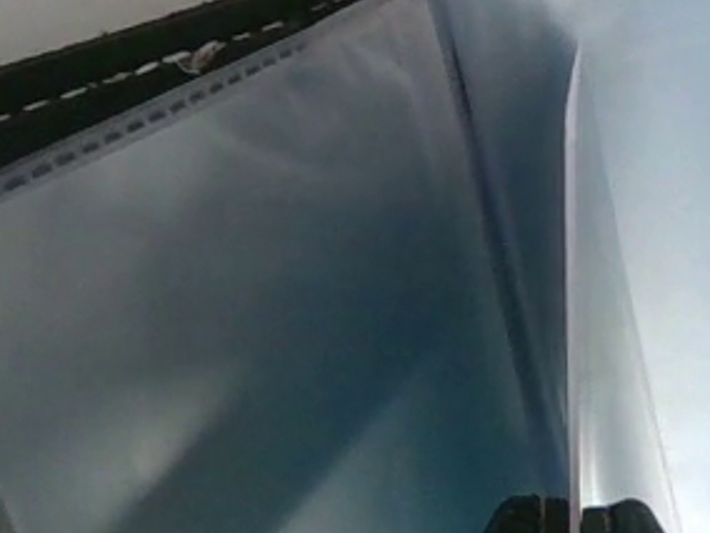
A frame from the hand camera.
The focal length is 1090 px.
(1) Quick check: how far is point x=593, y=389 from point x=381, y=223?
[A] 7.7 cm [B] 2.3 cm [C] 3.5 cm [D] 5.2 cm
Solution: C
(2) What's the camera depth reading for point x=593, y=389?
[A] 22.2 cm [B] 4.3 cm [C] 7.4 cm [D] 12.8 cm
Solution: D
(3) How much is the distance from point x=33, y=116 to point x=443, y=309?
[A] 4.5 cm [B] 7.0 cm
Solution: A
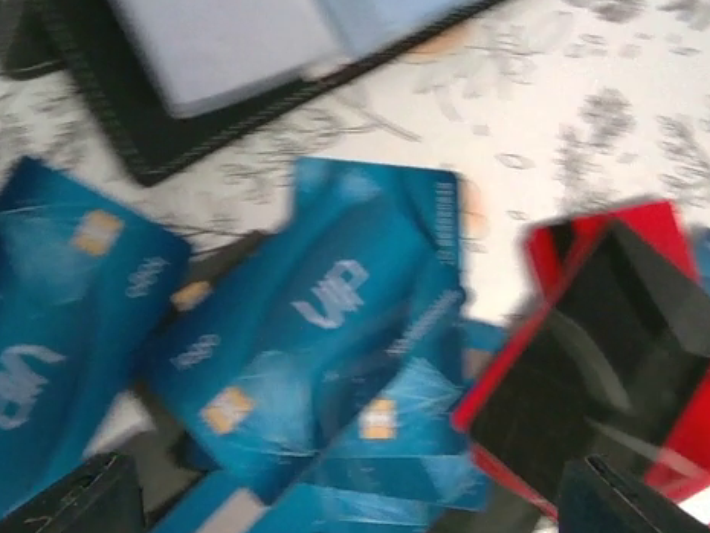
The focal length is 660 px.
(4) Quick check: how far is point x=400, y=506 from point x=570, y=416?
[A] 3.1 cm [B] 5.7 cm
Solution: B
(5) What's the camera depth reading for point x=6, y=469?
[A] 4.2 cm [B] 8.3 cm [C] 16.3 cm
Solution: C
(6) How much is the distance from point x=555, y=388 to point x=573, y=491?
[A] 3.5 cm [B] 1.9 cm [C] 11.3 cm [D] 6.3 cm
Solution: C
